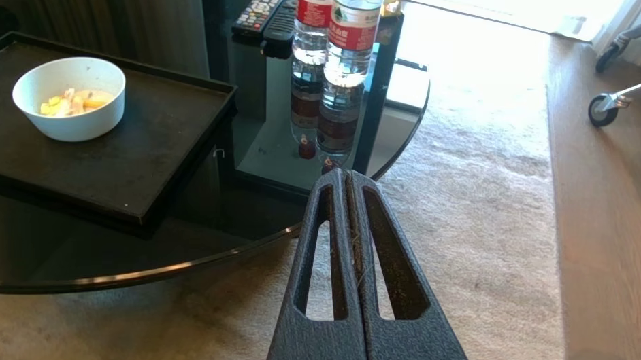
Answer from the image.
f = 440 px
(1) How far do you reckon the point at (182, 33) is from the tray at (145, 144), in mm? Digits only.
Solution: 278
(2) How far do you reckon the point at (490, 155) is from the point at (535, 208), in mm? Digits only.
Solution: 212
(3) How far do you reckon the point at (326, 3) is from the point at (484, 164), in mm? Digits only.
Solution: 819
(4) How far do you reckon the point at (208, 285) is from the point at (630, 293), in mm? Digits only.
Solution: 942
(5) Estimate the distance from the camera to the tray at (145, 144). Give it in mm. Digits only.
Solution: 508
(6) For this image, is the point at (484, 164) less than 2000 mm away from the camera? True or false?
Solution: true
